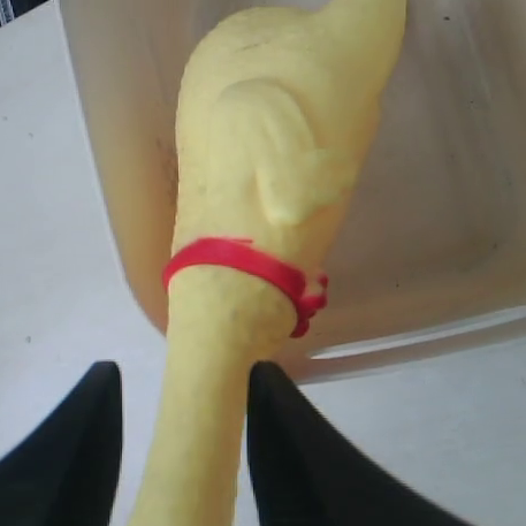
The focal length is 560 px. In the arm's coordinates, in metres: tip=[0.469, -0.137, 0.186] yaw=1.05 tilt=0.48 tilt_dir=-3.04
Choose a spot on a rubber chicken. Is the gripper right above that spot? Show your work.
Rubber chicken: pixel (282, 85)
Spot straight below the gripper: (221, 373)
Error right in the picture ≈ 0.014 m
Error up in the picture ≈ 0.083 m
Picture right, in the arm's axes = (cos(yaw), sin(yaw)) = (cos(1.05), sin(1.05)) = (0.498, 0.867)
Picture up, in the arm's axes = (-sin(yaw), cos(yaw)) = (-0.867, 0.498)
Move = error right × picture right + error up × picture up = 0.014 × (0.498, 0.867) + 0.083 × (-0.867, 0.498) = (-0.065, 0.053) m
New position = tip + move = (0.469, -0.137) + (-0.065, 0.053) = (0.404, -0.084) m
Length of the move = √((-0.065)² + 0.053²) = 0.084 m
Lined up (within 0.02 m)? 0.084 ≥ 0.02, so no
